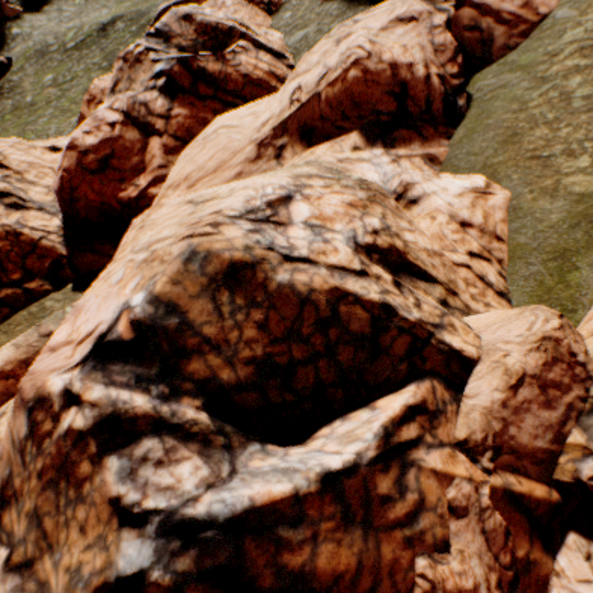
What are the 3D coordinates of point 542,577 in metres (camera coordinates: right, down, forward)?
(3.97, 4.55, 7.38)

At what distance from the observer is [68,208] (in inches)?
984

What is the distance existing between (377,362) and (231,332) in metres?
2.59

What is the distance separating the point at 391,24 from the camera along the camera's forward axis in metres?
19.8

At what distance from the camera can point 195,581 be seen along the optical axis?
19.2 ft

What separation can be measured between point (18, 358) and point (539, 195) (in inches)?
735

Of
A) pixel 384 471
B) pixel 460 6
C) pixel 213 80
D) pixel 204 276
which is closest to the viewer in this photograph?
pixel 384 471

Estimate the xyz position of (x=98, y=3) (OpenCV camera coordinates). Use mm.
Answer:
(-25267, -36782, 65930)

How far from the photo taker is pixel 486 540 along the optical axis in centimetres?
716

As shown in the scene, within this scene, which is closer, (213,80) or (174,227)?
(174,227)

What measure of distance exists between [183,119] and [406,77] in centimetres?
1210

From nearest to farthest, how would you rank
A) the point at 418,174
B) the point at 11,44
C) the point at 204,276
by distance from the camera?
the point at 204,276 < the point at 418,174 < the point at 11,44

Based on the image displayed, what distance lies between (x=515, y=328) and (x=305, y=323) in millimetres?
4012

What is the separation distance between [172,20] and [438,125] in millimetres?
18575

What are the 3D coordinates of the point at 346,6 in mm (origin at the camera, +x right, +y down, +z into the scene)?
(3129, -18076, 32967)

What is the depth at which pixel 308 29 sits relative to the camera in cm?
3384

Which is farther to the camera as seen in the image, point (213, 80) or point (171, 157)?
point (213, 80)

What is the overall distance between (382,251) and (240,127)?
14.2 m

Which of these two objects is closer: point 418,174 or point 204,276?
point 204,276

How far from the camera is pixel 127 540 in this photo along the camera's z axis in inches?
251

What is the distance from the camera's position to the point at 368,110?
18243mm

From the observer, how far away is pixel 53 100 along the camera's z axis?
50.6 m

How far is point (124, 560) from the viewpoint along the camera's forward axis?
20.6 ft
